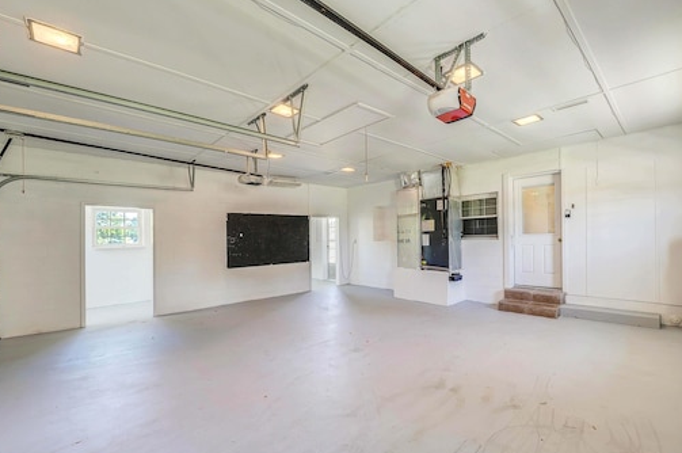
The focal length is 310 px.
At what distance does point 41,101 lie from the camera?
137 inches

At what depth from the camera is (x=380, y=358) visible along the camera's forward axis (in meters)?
3.33

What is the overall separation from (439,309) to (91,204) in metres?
6.19

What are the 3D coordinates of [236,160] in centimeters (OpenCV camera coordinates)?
(-189, -119, 586)

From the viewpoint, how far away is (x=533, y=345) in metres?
3.54

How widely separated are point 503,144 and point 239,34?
4253mm

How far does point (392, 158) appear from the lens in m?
5.69

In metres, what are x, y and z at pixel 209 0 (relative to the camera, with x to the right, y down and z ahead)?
(-0.80, -1.39, 2.03)

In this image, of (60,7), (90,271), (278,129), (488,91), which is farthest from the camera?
(90,271)

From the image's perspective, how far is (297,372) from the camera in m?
3.07

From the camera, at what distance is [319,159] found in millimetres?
5742

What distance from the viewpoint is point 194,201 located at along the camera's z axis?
20.8 ft

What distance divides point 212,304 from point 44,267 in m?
2.57

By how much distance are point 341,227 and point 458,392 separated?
21.4 ft

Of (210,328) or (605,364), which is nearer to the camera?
(605,364)

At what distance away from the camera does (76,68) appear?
9.28 ft

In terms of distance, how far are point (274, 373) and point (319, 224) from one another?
7.40 m

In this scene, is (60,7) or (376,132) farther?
(376,132)

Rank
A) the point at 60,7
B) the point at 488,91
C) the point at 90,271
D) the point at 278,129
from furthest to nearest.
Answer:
the point at 90,271 → the point at 278,129 → the point at 488,91 → the point at 60,7

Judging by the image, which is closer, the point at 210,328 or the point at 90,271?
the point at 210,328

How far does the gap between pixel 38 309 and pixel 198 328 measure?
2.37 meters

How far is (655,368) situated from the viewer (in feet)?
9.10

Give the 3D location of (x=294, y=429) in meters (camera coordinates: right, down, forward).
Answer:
(-0.32, 1.44, 2.13)
